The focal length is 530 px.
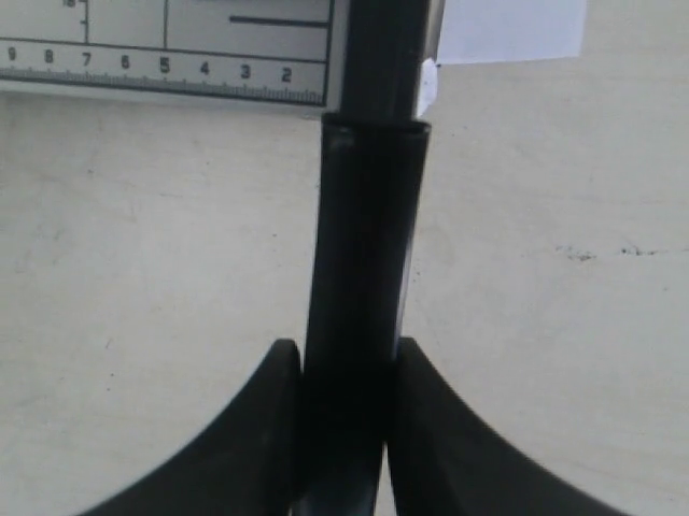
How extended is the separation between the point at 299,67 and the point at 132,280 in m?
0.102

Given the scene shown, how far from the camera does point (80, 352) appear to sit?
0.192m

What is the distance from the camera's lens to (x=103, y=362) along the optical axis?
191 mm

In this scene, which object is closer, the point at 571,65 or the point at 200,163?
the point at 571,65

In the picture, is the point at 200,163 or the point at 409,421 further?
the point at 200,163

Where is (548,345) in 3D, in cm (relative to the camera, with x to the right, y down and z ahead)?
(6.4, 3.6, 16.5)

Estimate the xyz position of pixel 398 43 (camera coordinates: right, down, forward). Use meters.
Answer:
(0.010, -0.032, 0.092)

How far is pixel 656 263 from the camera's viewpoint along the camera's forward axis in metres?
0.155

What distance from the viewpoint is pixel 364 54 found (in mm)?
93

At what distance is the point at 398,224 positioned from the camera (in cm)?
9.5

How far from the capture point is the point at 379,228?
94 millimetres

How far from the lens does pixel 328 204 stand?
0.096 meters

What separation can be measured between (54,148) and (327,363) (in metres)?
0.131

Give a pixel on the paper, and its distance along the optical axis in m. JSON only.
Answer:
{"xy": [511, 31], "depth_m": 0.150}

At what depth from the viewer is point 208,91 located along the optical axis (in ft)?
0.420

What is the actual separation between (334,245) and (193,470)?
1.69 inches

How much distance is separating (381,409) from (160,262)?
106mm

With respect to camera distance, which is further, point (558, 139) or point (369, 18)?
point (558, 139)
